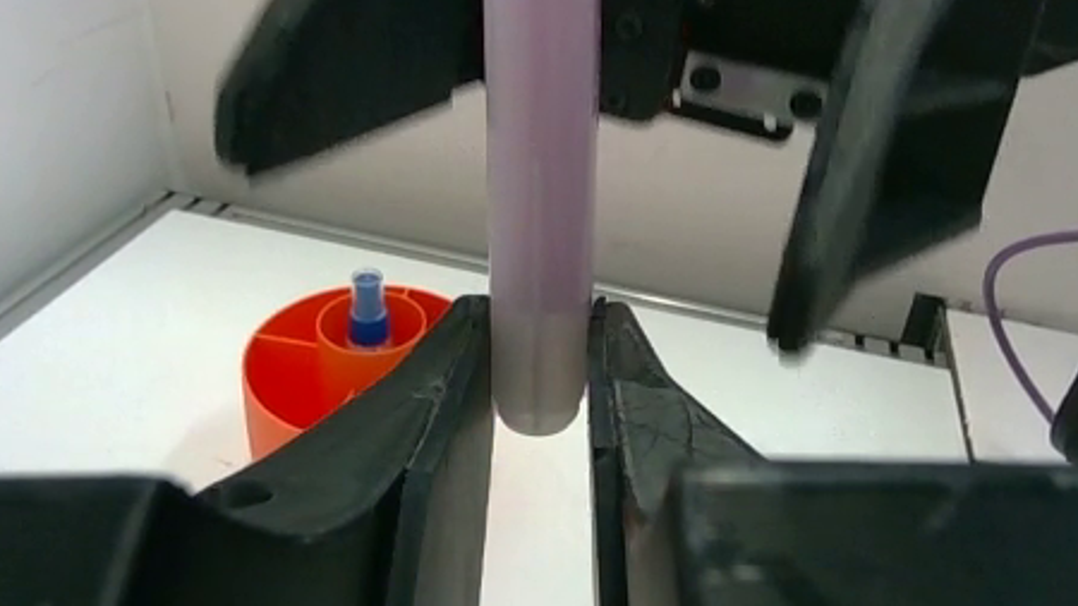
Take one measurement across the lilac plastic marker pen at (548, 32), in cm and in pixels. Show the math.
Actual span ~ 1.4 cm
Opposite edges: (485, 32), (597, 32)
Span in the image = 597 - 485 = 112 px
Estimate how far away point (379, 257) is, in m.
0.82
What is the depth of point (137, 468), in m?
0.58
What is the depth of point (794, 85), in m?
0.18
